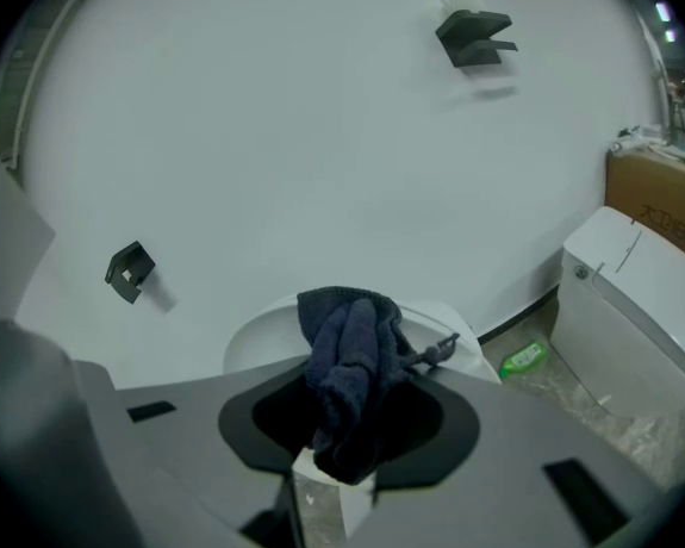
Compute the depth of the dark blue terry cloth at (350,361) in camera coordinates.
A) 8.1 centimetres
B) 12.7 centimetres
A)
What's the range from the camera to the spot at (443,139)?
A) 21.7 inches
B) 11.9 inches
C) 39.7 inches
B)
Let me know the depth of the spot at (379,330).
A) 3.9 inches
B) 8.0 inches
A)
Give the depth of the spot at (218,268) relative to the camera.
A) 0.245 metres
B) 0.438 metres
B)
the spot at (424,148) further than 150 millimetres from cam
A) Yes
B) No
A)
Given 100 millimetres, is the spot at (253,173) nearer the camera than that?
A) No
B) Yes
A)
